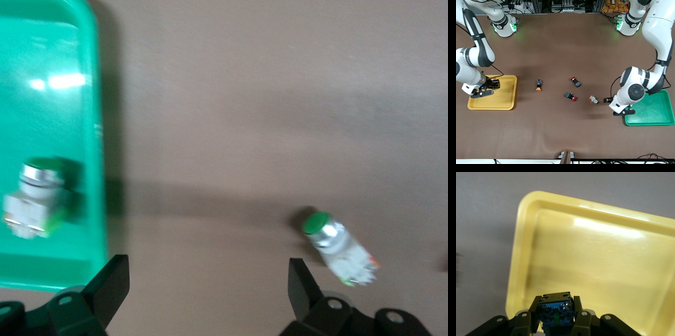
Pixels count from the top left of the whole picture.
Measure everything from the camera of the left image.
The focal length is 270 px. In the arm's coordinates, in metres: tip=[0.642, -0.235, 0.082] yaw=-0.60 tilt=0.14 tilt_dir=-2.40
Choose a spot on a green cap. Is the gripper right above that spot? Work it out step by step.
Green cap: at (37, 199)
Going straight down, the gripper lands at: (217, 218)
Error right in the picture ~ -0.140 m
Error up in the picture ~ 0.031 m
Picture right, in the arm's axes = (cos(yaw), sin(yaw)) = (cos(-0.60), sin(-0.60)) = (0.825, -0.565)
Picture up, in the arm's axes = (-sin(yaw), cos(yaw)) = (0.565, 0.825)
Move = error right * picture right + error up * picture up = -0.140 * (0.825, -0.565) + 0.031 * (0.565, 0.825) = (-0.098, 0.105) m
New position = tip + move = (0.642, -0.235) + (-0.098, 0.105) = (0.544, -0.130) m
Distance to move = sqrt((-0.098)**2 + 0.105**2) = 0.144 m
Lined up (within 0.02 m)? 0.144 >= 0.02, so no
